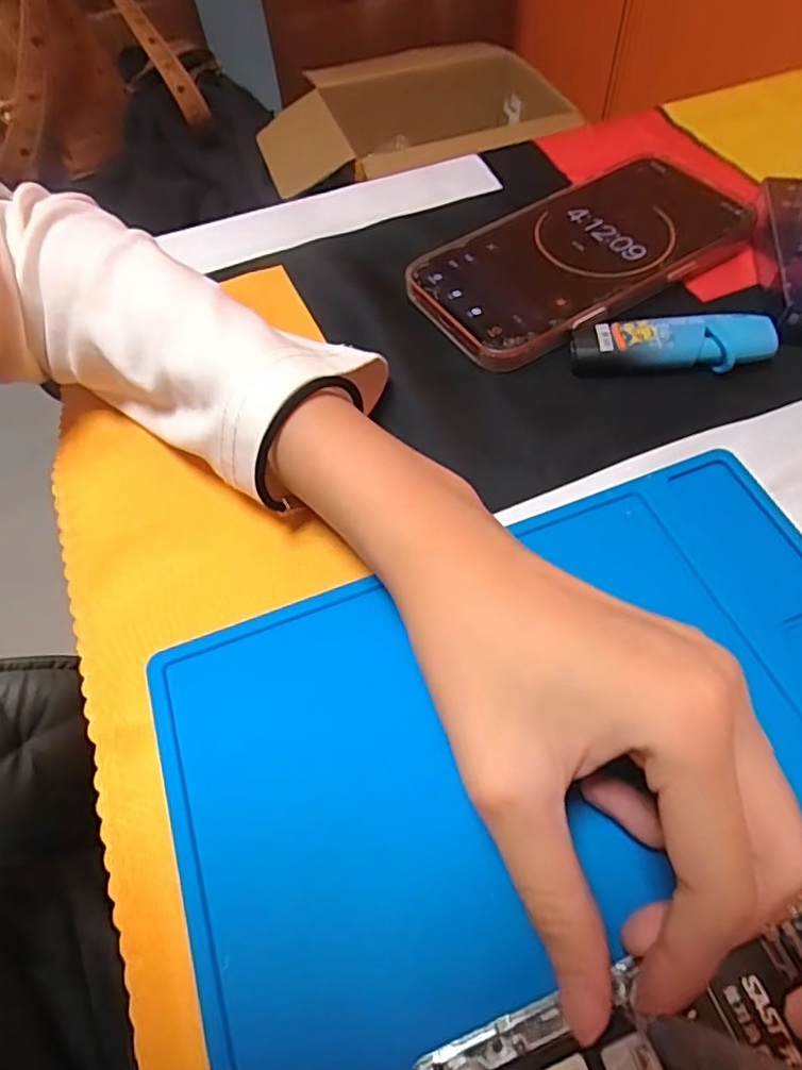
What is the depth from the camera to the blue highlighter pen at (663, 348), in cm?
26.6
